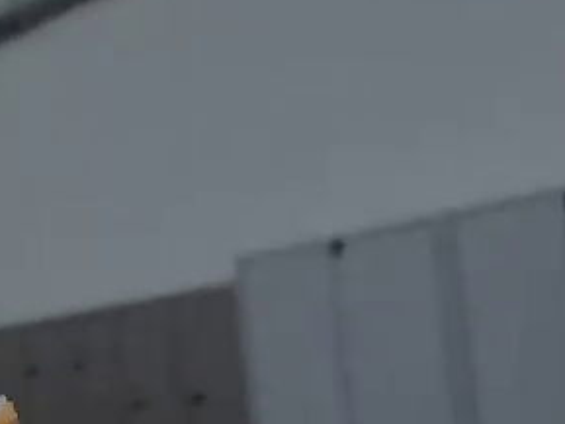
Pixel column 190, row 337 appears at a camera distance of 191.0 inches.
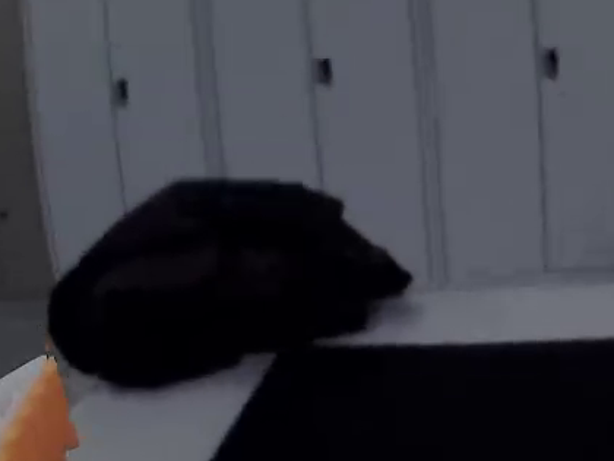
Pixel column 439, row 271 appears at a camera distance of 143.2 inches.
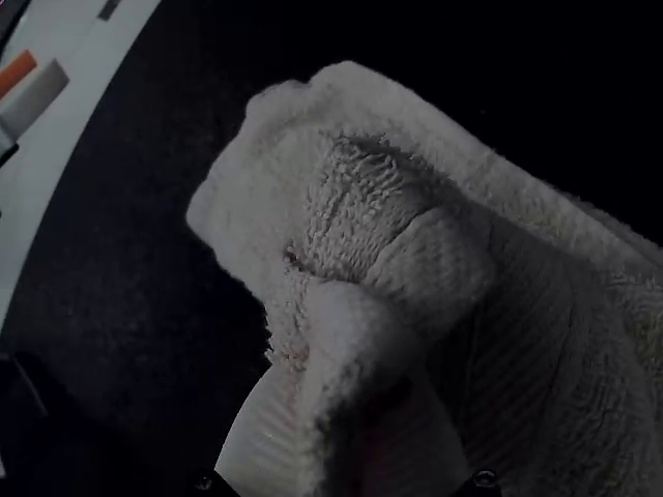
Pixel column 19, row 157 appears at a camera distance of 22.9 inches.
